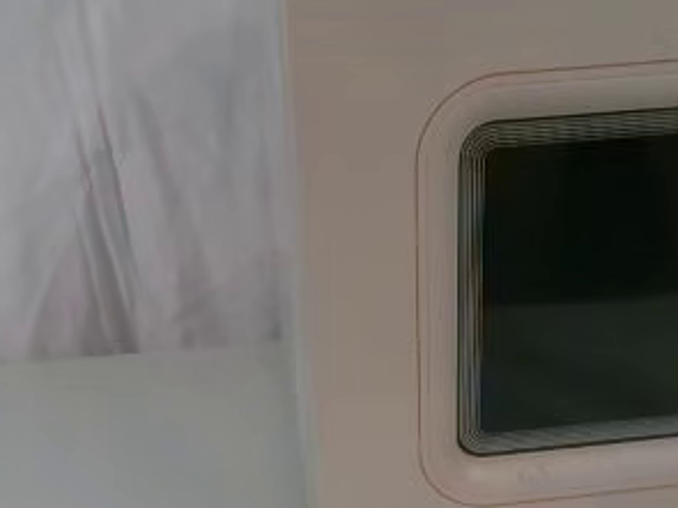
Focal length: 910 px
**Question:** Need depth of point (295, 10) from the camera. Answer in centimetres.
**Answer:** 27.3 centimetres

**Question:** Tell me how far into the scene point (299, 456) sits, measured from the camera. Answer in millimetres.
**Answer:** 488 millimetres

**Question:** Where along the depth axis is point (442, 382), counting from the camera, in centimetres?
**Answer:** 32.3 centimetres

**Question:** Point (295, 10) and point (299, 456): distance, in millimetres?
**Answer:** 281 millimetres

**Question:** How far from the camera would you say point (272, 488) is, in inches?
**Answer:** 18.1 inches

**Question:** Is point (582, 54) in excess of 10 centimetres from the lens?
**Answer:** yes

